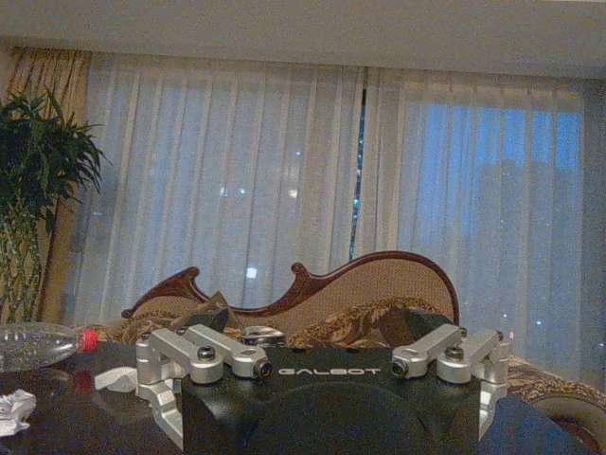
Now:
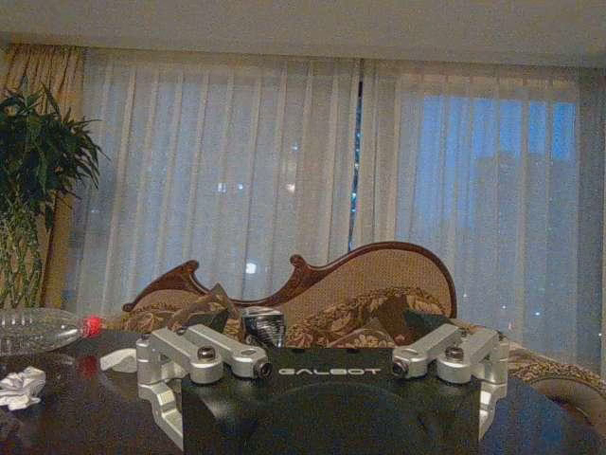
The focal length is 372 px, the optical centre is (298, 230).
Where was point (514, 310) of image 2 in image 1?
[517, 321]
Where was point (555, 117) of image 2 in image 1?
[559, 127]
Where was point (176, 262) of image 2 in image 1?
[176, 268]
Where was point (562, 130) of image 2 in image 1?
[566, 141]
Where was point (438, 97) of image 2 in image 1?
[442, 106]
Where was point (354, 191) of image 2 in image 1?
[356, 198]
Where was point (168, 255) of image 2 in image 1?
[168, 260]
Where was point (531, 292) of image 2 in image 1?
[534, 303]
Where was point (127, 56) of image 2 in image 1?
[131, 61]
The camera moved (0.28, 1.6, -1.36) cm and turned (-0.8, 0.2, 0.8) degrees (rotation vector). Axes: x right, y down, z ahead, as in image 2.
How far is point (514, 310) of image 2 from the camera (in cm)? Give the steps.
In image 1: (517, 321)
Lens distortion: small
Without the rotation = (517, 321) rotated by (0.8, -0.2, -0.8) degrees = (516, 312)
Parallax in x = 516 − 514 = 2 px, too small to triangulate
Estimated depth ≈ 242.2 cm
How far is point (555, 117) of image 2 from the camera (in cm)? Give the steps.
In image 1: (559, 127)
Lens distortion: small
Without the rotation = (559, 127) rotated by (0.8, -0.2, -0.8) degrees = (557, 118)
Parallax in x = 557 − 555 = 2 px, too small to triangulate
Estimated depth ≈ 255.1 cm
